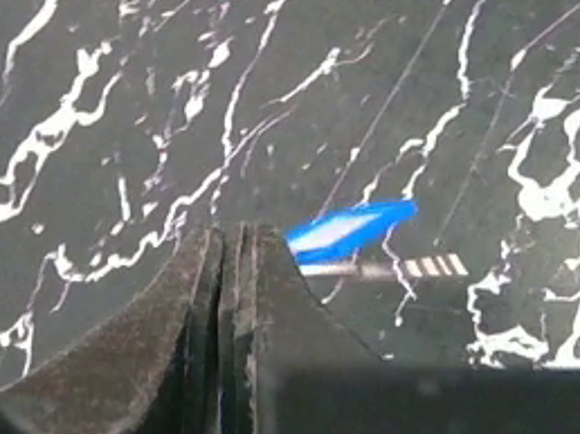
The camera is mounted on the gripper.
The camera's distance to point [342, 120] comes out to 311 mm.
Looking through the camera, point [19, 136] is about 369 mm away.
Weighing point [228, 129] against point [569, 243] for camera distance, the nearer is point [569, 243].
From where the picture was taken, point [21, 210] is about 361 mm away.
The depth of point [414, 39] is 305 mm.
The actual distance between point [19, 136] and point [21, 210] is close to 32 mm.
The distance of point [441, 264] from point [569, 243] is about 40 mm.
